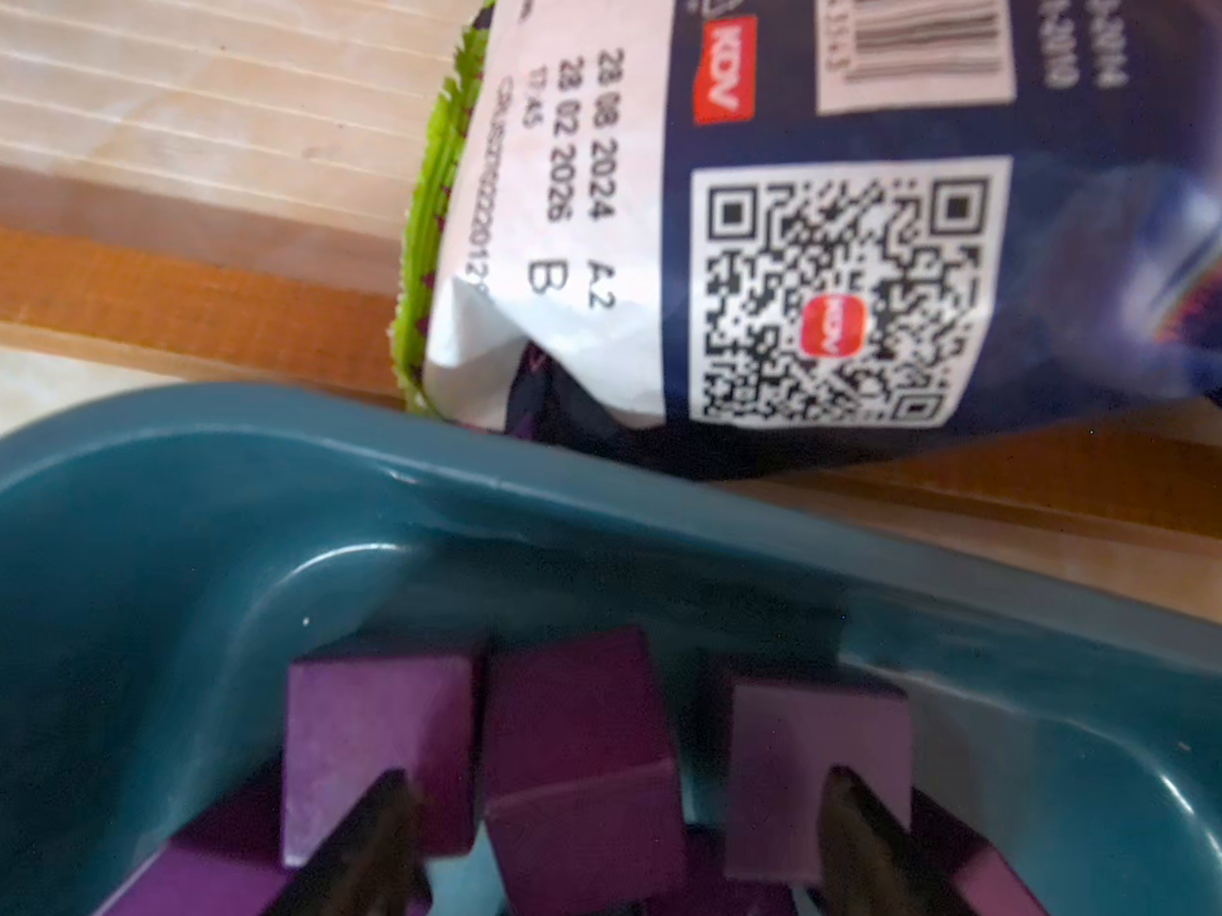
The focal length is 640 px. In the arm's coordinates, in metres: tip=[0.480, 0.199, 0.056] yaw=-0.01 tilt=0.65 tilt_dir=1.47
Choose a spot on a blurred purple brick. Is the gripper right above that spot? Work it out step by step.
Blurred purple brick: at (582, 761)
Where the gripper would land: (613, 806)
Gap right in the picture ≈ -0.005 m
Gap up in the picture ≈ 0.008 m
Picture right, in the arm's axes = (cos(yaw), sin(yaw)) = (cos(-0.01), sin(-0.01)) = (1.000, -0.010)
Picture up, in the arm's axes = (-sin(yaw), cos(yaw)) = (0.010, 1.000)
Move = gap right · picture right + gap up · picture up = -0.005 · (1.000, -0.010) + 0.008 · (0.010, 1.000) = (-0.005, 0.008) m
New position = tip + move = (0.480, 0.199) + (-0.005, 0.008) = (0.475, 0.207) m
Length of the move = √((-0.005)² + 0.008²) = 0.009 m
Lined up (within 0.02 m)? 0.009 < 0.02, so yes
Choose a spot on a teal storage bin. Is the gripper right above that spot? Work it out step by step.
Teal storage bin: at (89, 537)
Where the gripper would land: (613, 806)
Gap right in the picture ≈ -0.067 m
Gap up in the picture ≈ 0.035 m
Picture right, in the arm's axes = (cos(yaw), sin(yaw)) = (cos(-0.01), sin(-0.01)) = (1.000, -0.010)
Picture up, in the arm's axes = (-sin(yaw), cos(yaw)) = (0.010, 1.000)
Move = gap right · picture right + gap up · picture up = -0.067 · (1.000, -0.010) + 0.035 · (0.010, 1.000) = (-0.067, 0.036) m
New position = tip + move = (0.480, 0.199) + (-0.067, 0.036) = (0.413, 0.235) m
Length of the move = √((-0.067)² + 0.036²) = 0.076 m
Lined up (within 0.02 m)? 0.076 ≥ 0.02, so no
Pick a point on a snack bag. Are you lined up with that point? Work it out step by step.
Snack bag: at (876, 191)
Where the gripper would land: (613, 806)
Gap right in the picture ≈ 0.024 m
Gap up in the picture ≈ 0.070 m
Picture right, in the arm's axes = (cos(yaw), sin(yaw)) = (cos(-0.01), sin(-0.01)) = (1.000, -0.010)
Picture up, in the arm's axes = (-sin(yaw), cos(yaw)) = (0.010, 1.000)
Move = gap right · picture right + gap up · picture up = 0.024 · (1.000, -0.010) + 0.070 · (0.010, 1.000) = (0.025, 0.070) m
New position = tip + move = (0.480, 0.199) + (0.025, 0.070) = (0.505, 0.269) m
Length of the move = √(0.025² + 0.070²) = 0.074 m
Lined up (within 0.02 m)? 0.074 ≥ 0.02, so no
